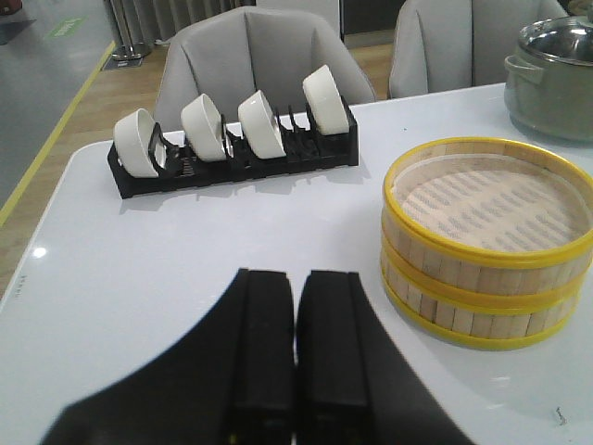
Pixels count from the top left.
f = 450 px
Measured from the camera, the spot at [277, 124] is 79.9 centimeters away.
The camera is separated from the spot at [331, 205] by 69.2 centimeters.
From where the picture was taken, the spot at [346, 224] is about 65.4 centimeters away.
The distance between the lens and the spot at [294, 52] is 102.6 centimeters.
